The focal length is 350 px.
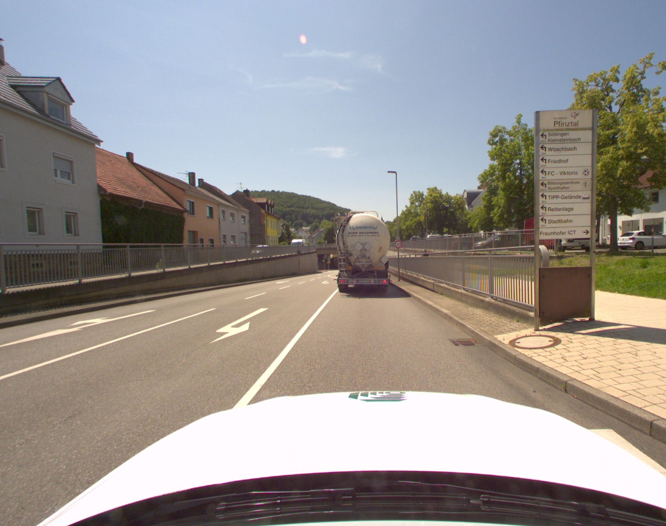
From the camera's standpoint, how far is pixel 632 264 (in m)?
11.1

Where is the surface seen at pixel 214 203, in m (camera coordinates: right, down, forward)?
(-13.17, -6.73, 41.26)

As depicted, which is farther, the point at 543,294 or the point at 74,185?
the point at 74,185

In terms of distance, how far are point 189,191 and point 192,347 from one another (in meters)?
34.4

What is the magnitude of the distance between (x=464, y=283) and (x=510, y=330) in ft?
16.4

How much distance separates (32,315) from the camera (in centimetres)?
1017

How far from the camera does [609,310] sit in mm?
6284

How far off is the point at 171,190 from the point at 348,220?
24463 mm

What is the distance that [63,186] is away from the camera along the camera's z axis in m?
20.2

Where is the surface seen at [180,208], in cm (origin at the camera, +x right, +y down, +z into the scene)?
(-1341, -478, 3285)

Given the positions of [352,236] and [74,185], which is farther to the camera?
[74,185]

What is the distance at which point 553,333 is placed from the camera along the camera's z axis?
17.4 ft

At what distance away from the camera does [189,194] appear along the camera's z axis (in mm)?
35036

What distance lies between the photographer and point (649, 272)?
9.39 m

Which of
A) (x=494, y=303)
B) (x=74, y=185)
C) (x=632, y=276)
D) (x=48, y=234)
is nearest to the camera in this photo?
(x=494, y=303)

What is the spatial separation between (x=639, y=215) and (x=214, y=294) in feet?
125

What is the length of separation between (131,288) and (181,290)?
135 inches

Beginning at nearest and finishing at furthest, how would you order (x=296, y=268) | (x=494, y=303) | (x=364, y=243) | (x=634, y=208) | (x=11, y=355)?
(x=11, y=355), (x=494, y=303), (x=364, y=243), (x=634, y=208), (x=296, y=268)

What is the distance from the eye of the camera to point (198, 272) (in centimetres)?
2101

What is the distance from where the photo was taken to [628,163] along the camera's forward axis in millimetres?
12944

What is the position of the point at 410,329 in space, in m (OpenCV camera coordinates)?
(1.74, 1.44, 7.55)

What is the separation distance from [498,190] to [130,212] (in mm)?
26564

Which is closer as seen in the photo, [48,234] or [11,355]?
[11,355]
